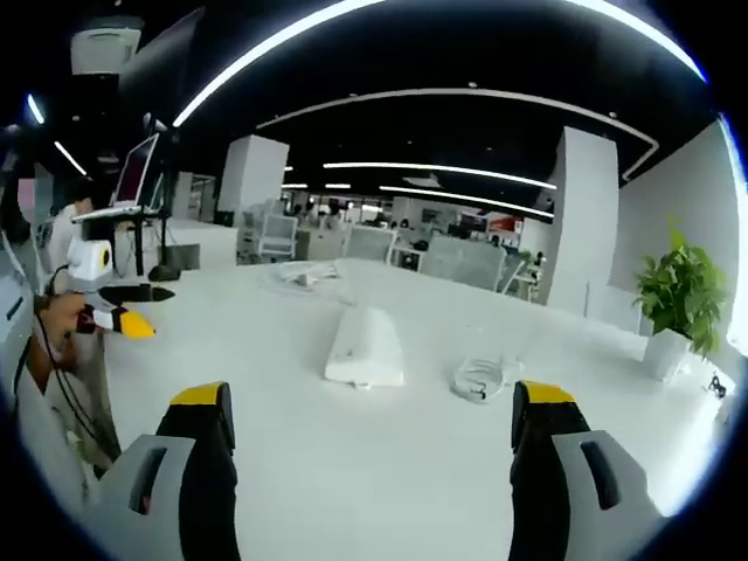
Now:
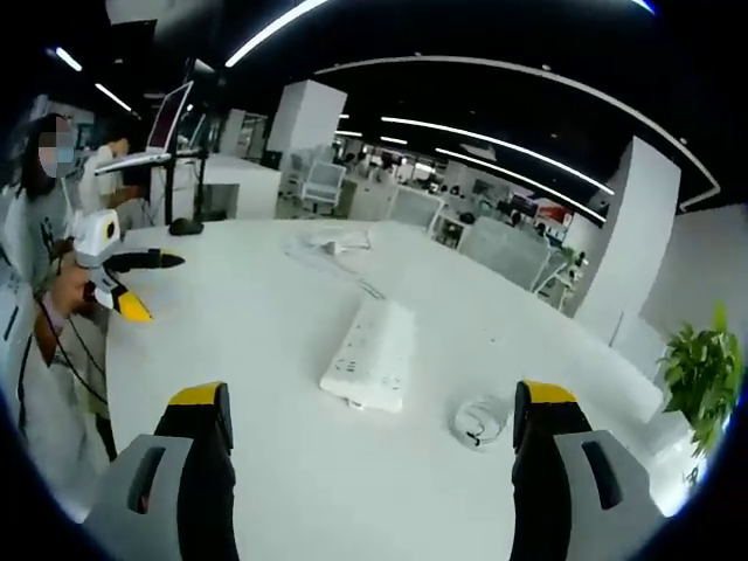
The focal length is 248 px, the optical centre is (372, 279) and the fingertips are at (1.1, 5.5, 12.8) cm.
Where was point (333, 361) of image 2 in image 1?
[331, 354]
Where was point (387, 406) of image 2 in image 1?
[390, 381]
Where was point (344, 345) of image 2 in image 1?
[336, 343]
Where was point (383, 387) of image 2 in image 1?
[383, 367]
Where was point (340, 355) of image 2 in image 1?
[336, 350]
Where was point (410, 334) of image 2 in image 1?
[394, 330]
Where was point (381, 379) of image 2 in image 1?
[379, 362]
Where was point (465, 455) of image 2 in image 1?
[471, 410]
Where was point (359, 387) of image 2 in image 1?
[361, 370]
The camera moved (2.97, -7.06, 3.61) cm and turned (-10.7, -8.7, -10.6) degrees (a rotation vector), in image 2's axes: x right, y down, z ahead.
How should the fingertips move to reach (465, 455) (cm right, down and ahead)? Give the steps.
In image 1: (471, 410)
Lens distortion: too large to triangulate
Depth by eye ≈ 22.0 cm
Right of the camera ≈ 10.8 cm
Down from the camera ≈ 20.5 cm
From the fingertips = (right, down, depth) - fingertips = (10.8, 20.5, 22.0) - (1.1, 5.5, 12.8) = (9.7, 15.0, 9.2) cm
Between the fingers? no
